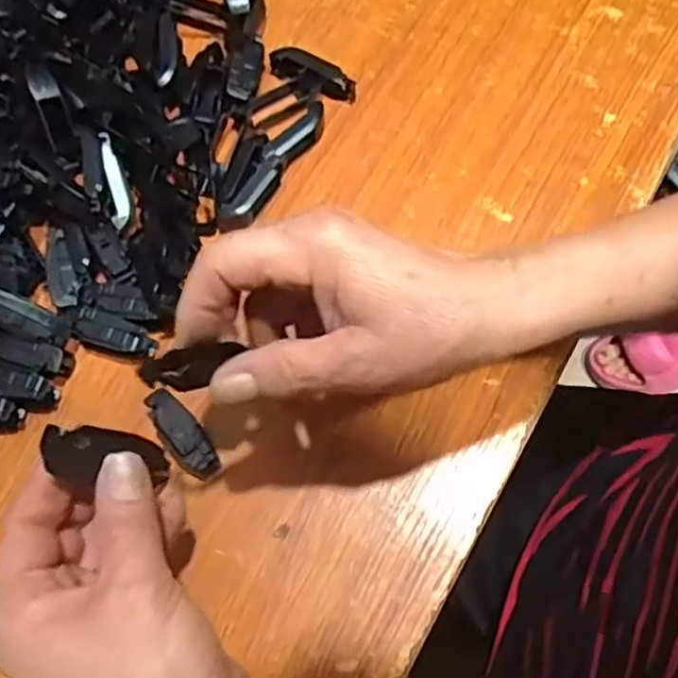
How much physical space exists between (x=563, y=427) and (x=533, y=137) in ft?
0.622

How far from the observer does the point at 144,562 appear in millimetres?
257

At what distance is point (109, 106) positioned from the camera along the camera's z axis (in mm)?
416

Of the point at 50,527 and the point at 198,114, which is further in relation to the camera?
the point at 198,114

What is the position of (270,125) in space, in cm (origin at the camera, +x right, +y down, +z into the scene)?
(-4.0, -12.6, 44.1)

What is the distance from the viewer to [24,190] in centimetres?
39.0

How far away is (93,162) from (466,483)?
26.4 centimetres

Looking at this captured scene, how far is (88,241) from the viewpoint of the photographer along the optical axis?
40.3 cm

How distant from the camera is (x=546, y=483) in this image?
1.549 ft

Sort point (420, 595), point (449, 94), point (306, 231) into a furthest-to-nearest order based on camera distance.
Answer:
point (449, 94)
point (420, 595)
point (306, 231)

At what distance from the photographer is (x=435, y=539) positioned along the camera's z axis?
342mm

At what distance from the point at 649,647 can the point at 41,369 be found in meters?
0.317

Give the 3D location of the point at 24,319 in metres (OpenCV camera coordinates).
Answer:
(-0.160, -0.009, 0.370)

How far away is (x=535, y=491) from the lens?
1.554ft

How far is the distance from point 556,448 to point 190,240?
275 millimetres

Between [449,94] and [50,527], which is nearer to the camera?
[50,527]

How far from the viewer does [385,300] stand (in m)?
0.262

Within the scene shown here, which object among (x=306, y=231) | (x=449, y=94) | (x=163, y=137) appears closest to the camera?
(x=306, y=231)

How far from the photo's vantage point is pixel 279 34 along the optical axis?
18.43 inches

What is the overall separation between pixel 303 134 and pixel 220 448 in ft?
0.614

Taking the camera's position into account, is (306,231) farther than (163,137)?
No

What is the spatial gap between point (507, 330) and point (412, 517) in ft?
0.399

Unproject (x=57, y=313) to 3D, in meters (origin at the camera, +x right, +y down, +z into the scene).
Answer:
(-0.151, -0.013, 0.391)
